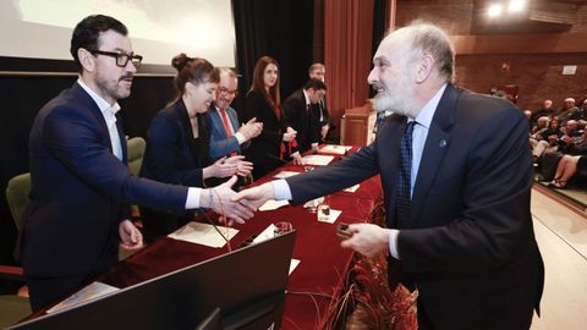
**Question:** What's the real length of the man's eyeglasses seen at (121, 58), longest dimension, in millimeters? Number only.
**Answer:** 189

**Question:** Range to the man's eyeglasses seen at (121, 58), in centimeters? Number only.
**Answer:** 143.6

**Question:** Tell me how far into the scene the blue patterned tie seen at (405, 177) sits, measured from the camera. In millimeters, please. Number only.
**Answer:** 1289

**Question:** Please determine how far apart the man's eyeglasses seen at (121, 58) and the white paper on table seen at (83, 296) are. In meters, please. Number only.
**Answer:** 0.835

